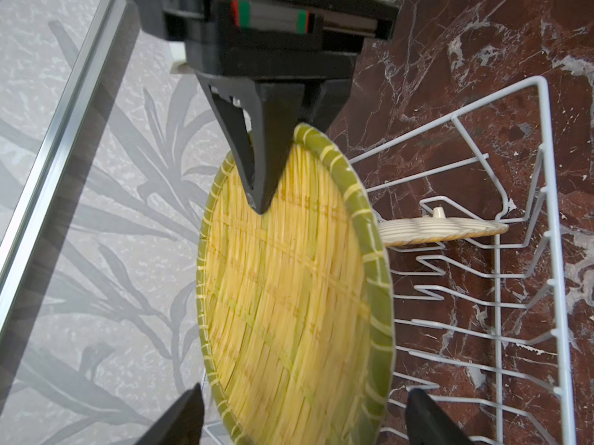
Relative to the claw's center line in the wrist camera, how far up or down is the dish rack @ (552, 255)? Answer: 13 mm up
teleop check: sideways distance from claw to the held woven plate @ (286, 307)? Answer: 11 mm to the left
Exercise: find the lateral displacement from the fingertips to the dish rack @ (552, 255). Answer: 135 mm to the right
If the end effector travels 100 mm straight along where it's pointed, does it stop short of the dish rack @ (552, 255)? Reply YES or NO. Answer: NO
If I'm looking through this camera, how far away is the held woven plate @ (286, 307)? Answer: about 159 mm
